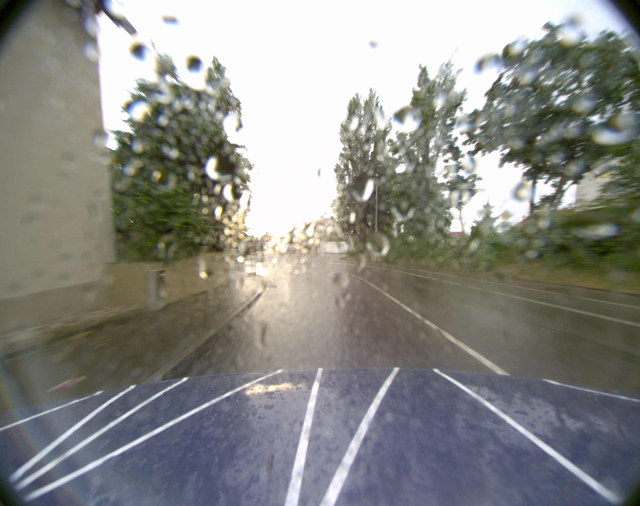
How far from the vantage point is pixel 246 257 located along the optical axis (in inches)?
1793

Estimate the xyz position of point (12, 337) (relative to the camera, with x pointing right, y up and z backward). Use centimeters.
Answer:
(-549, -146, -400)

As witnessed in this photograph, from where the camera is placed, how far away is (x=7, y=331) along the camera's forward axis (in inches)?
156

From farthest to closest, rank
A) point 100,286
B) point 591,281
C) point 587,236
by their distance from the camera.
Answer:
point 587,236 → point 591,281 → point 100,286

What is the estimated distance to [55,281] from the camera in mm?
4717

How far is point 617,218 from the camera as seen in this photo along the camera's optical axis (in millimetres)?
7566

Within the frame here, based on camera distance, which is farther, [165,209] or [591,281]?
[591,281]

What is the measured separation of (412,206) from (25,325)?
22497 millimetres

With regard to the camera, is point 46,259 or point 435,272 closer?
point 46,259

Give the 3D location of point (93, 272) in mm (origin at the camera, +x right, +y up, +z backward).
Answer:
(-5616, -424, -5535)

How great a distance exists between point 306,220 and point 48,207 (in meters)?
55.6

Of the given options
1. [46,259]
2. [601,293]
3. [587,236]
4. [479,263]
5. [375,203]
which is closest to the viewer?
[46,259]

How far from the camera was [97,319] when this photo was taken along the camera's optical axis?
525cm

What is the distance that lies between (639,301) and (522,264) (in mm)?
4944

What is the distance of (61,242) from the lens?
15.8 ft

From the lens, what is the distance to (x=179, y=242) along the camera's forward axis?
6914 millimetres

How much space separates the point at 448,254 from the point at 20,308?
714 inches

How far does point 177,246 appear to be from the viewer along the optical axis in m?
6.91

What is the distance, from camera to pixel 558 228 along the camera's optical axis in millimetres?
9513

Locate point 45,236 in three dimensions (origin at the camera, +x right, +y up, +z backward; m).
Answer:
(-5.58, 0.38, -4.55)

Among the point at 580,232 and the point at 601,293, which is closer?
the point at 601,293

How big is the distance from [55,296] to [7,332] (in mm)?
897

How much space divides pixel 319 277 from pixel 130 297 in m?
10.0
